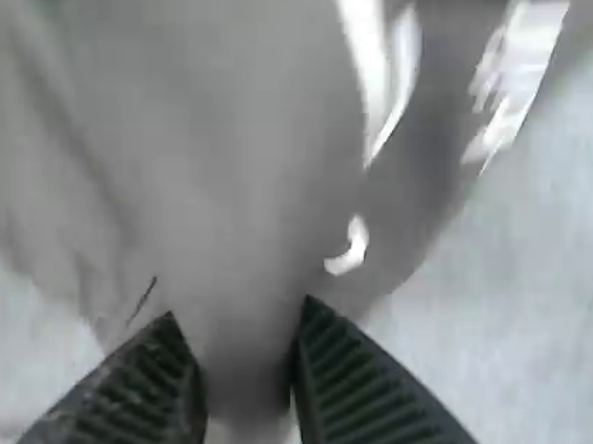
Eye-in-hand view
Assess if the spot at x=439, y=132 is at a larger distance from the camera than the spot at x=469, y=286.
no
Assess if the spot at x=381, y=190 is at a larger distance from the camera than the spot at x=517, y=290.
no
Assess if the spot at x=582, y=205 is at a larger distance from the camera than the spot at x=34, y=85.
yes
